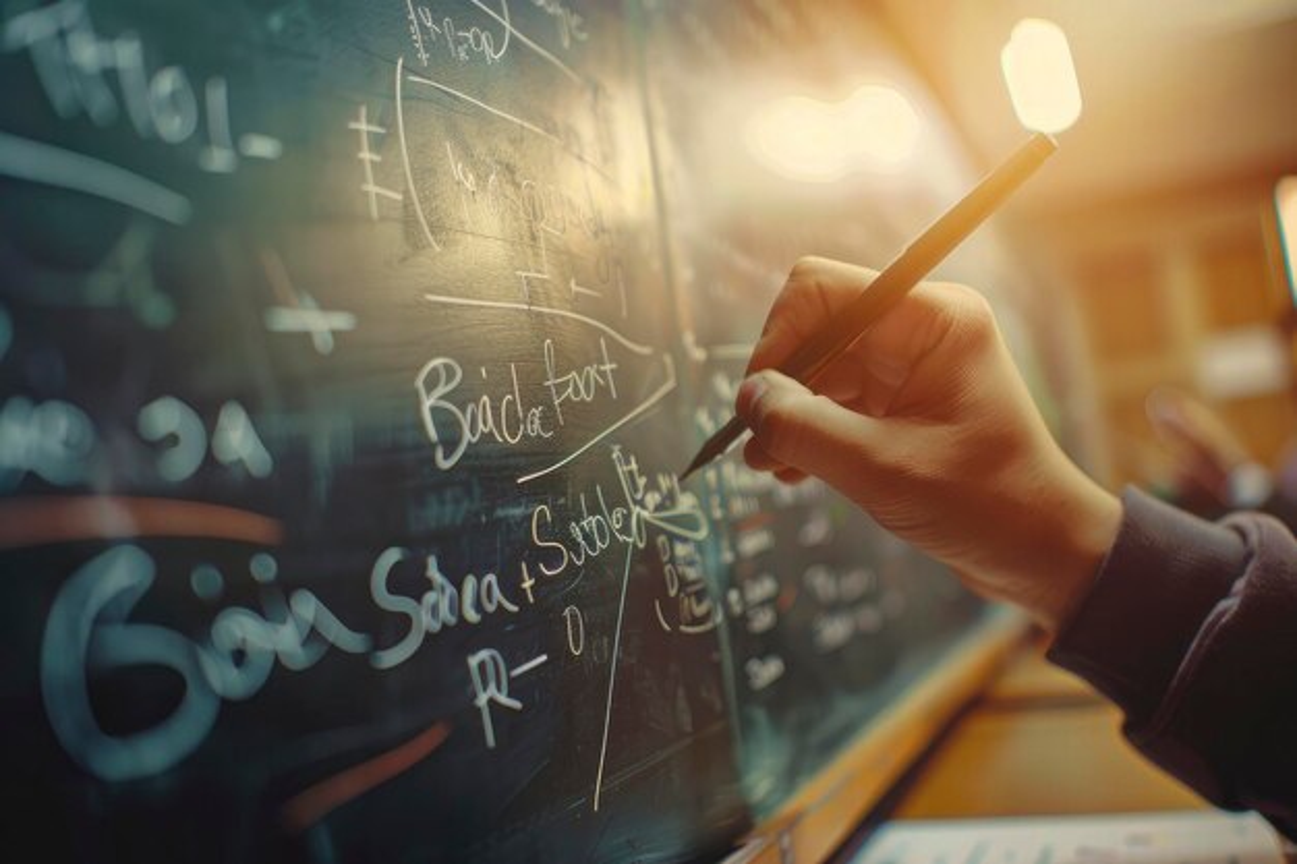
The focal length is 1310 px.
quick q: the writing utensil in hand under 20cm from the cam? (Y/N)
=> N.
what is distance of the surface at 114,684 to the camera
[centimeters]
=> 29.4
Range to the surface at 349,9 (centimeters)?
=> 35.8
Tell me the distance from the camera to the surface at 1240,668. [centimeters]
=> 44.3
